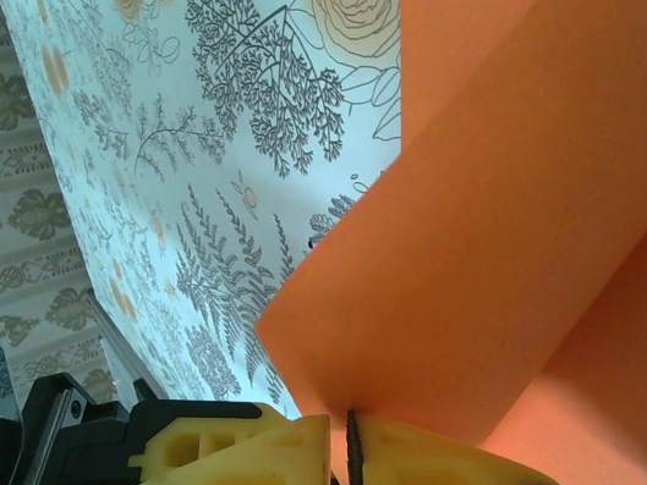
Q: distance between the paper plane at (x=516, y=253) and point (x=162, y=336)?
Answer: about 13.0 inches
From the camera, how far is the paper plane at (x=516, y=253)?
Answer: about 3.3 inches
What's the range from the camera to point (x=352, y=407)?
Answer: about 3.9 inches
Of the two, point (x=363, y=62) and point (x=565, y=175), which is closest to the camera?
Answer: point (x=565, y=175)
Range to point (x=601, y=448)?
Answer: about 3.6 inches
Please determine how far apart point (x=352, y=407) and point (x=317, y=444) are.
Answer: about 1.0 inches
